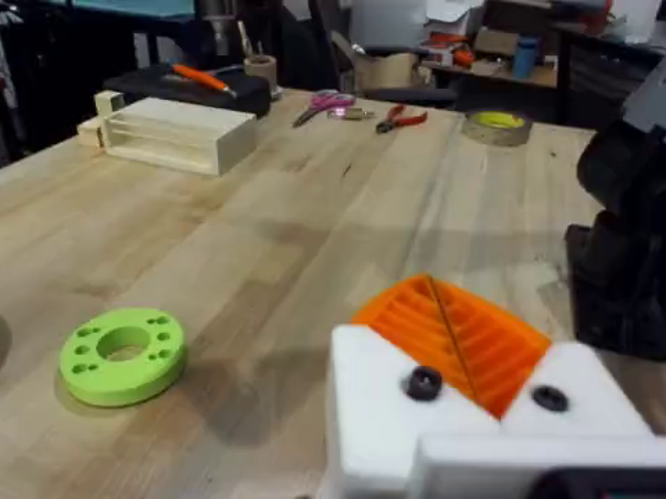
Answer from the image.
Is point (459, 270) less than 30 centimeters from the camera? No.
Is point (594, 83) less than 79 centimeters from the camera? No.
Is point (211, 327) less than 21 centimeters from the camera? No.
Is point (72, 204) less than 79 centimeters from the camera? Yes.
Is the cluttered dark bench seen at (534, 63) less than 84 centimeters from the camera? No.
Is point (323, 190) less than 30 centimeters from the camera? No.
